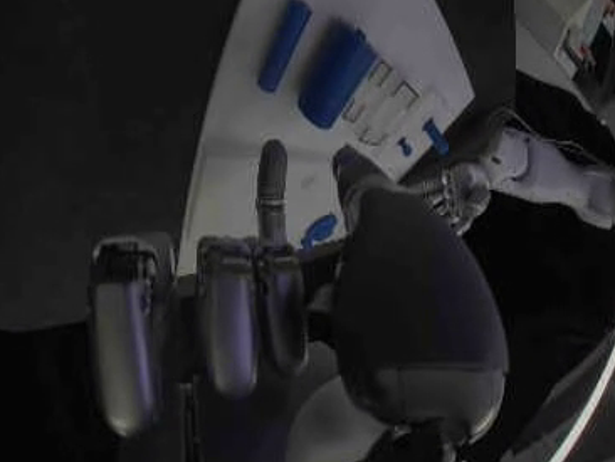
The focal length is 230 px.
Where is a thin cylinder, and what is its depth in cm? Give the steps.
Position in the image: (281, 44)
Edge pixels: (262, 88), (302, 2)
Span in the image = √((302 - 262)² + (88 - 2)²) = 95 px
Actual span ≈ 5.0 cm
Depth = focal length · actual span / span in the image = 230 · 5.0 / 95 = 12.1 cm
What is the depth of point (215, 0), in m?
0.096
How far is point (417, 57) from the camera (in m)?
0.189
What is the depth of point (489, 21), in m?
0.191
